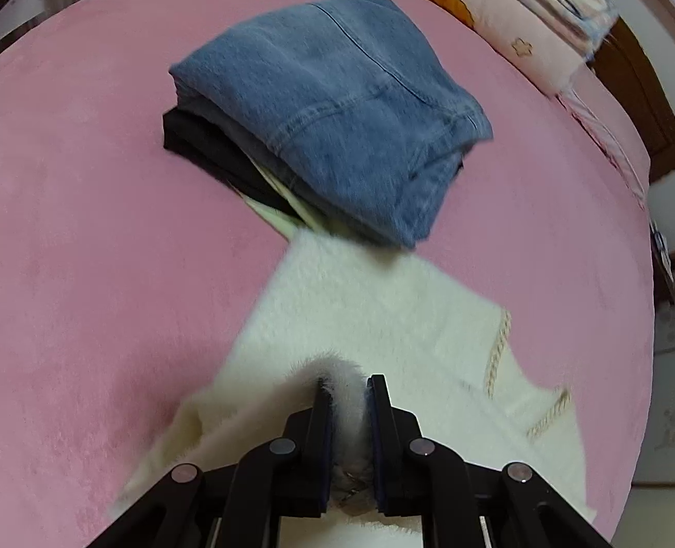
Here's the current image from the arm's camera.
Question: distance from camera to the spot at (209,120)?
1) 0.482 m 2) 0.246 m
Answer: 2

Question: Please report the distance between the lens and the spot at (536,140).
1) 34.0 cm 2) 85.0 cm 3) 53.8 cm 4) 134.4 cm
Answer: 3

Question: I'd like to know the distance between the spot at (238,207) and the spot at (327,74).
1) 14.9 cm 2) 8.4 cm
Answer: 1

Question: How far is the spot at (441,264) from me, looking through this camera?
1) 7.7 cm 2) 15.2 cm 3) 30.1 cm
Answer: 3

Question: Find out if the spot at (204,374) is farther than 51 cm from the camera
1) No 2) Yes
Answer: 1

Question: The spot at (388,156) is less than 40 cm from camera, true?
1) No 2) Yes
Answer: 2

